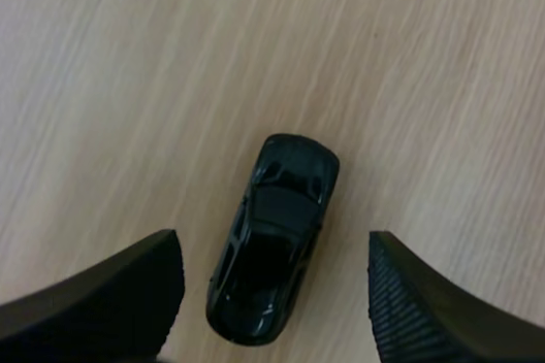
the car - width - 0.027m
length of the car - 0.068m
